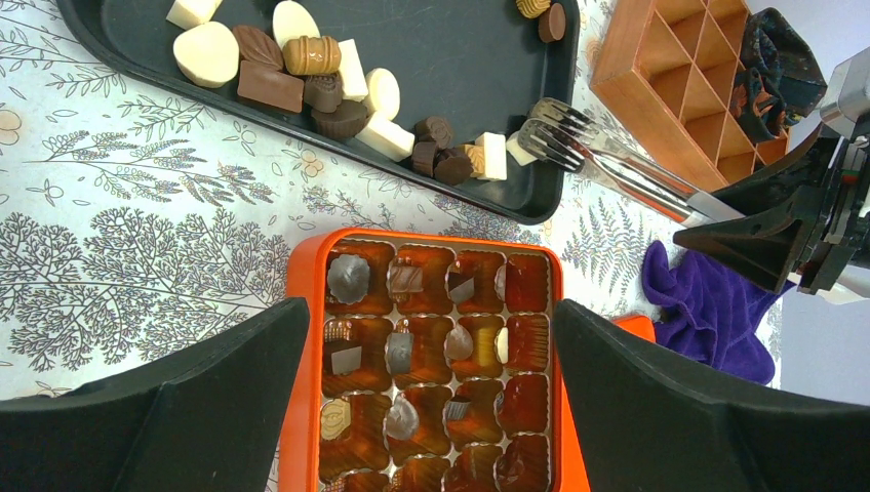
How far is the orange box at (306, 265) beyond where the jaws currently end, along the gripper axis? (Unit: meters)
=> 0.066
Am I, at my fingertips, closer than 0.1m to the black tray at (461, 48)? Reply YES or NO.
=> NO
is the gripper right of the orange box
Reply YES or NO.
=> YES
How far are the gripper fingertips from the chocolate at (258, 46)? (Unit: meters)
=> 0.199
